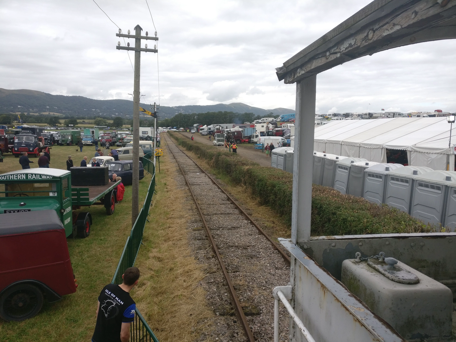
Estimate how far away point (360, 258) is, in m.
2.924
